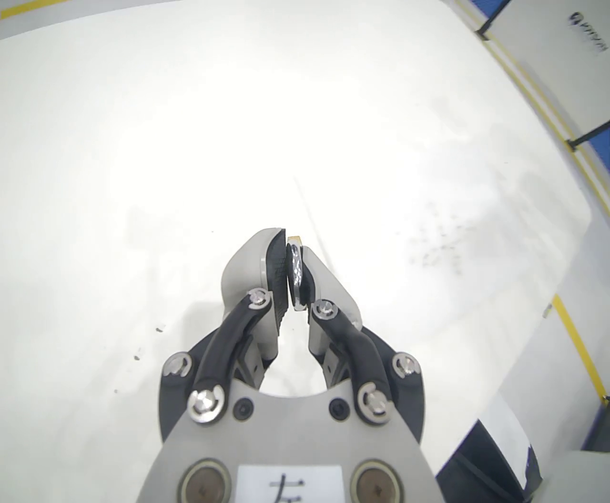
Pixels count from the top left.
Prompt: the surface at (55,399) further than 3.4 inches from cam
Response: Yep.

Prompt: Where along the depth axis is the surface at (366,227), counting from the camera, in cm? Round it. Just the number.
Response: 24

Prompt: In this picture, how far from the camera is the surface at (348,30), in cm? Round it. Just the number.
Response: 32

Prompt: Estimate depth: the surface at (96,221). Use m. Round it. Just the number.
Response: 0.17

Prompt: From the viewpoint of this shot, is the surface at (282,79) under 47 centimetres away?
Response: Yep.

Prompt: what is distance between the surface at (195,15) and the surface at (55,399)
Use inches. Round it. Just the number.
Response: 16

